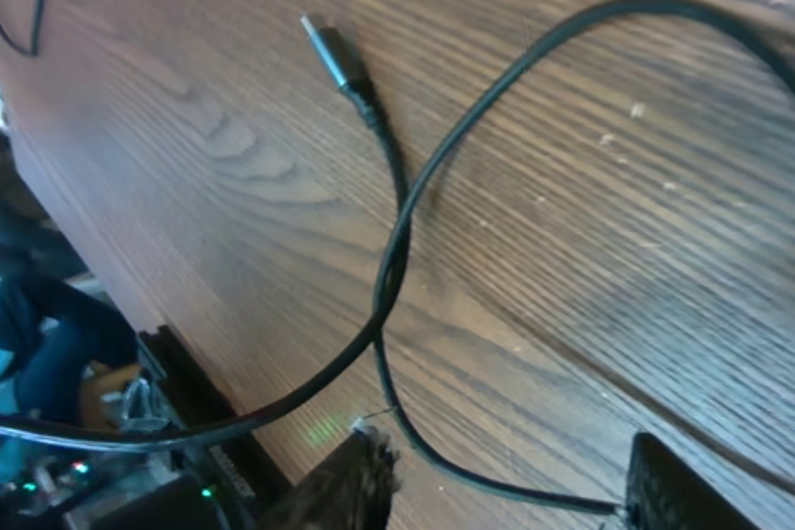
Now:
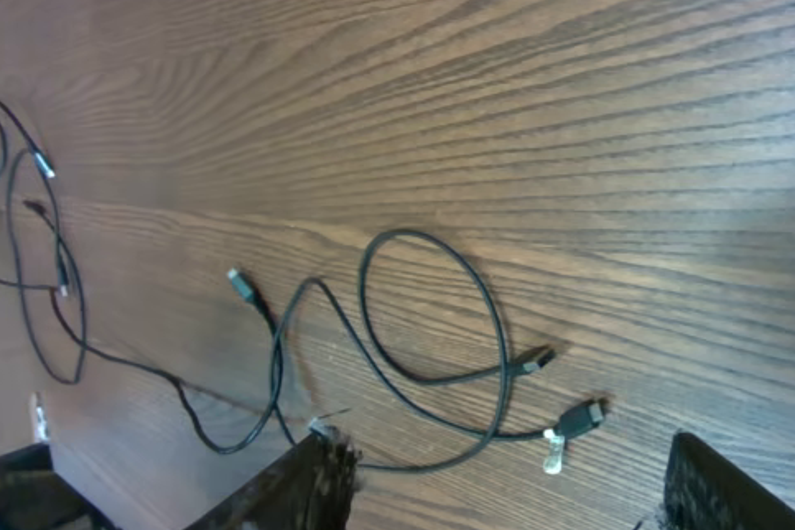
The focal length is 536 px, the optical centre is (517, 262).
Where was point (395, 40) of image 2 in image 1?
out of view
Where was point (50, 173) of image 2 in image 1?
out of view
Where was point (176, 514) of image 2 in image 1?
[168, 297]
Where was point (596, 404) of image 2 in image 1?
out of view
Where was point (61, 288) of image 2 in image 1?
out of view
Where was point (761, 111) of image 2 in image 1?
out of view
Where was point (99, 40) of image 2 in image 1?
out of view
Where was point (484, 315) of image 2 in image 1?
out of view
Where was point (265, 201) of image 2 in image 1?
out of view
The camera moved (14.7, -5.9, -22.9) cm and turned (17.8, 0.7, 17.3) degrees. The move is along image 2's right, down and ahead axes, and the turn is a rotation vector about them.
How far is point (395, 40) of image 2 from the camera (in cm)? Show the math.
Match in image 1: out of view, so can't triangulate
Depth by eye ~ 29.1 cm
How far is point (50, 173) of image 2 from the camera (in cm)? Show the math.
Match in image 1: out of view, so can't triangulate
Depth by eye ~ 60.9 cm
